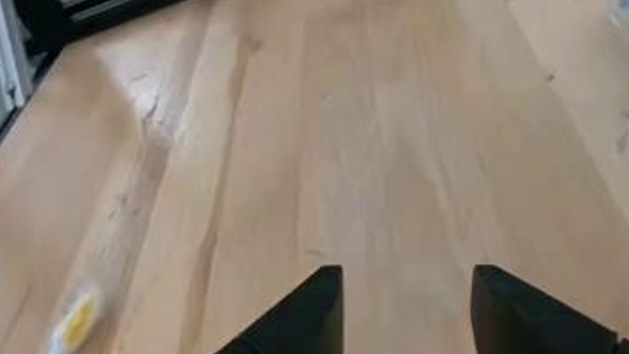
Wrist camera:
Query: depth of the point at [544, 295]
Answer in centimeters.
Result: 8.8 centimeters
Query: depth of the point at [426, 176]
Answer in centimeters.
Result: 28.0 centimeters
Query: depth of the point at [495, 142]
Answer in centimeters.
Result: 27.8 centimeters
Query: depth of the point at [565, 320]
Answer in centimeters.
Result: 7.8 centimeters
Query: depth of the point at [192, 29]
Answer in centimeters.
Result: 53.0 centimeters
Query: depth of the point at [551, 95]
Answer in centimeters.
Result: 28.7 centimeters
